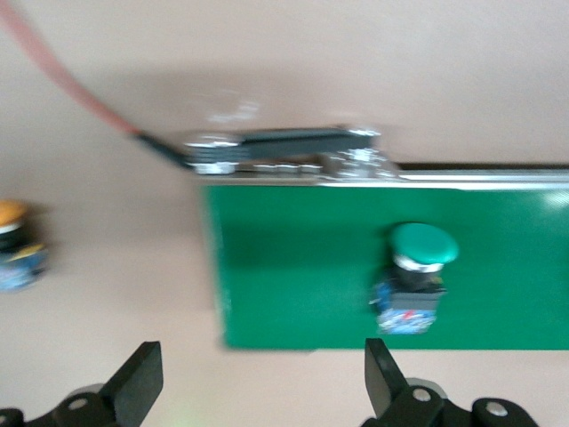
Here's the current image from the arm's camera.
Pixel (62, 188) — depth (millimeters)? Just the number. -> 298
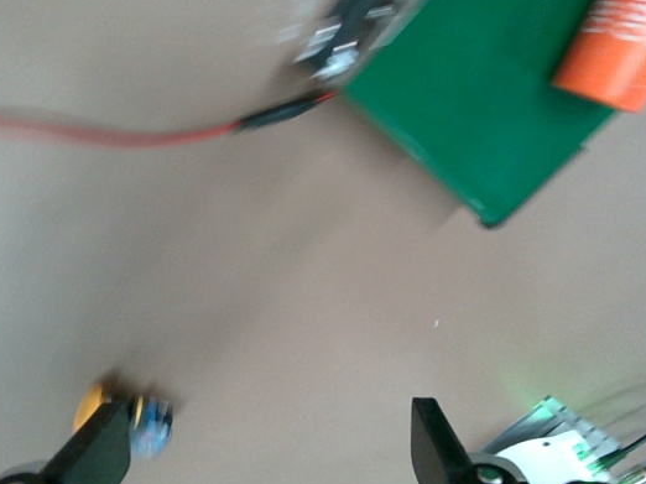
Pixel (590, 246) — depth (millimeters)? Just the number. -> 458
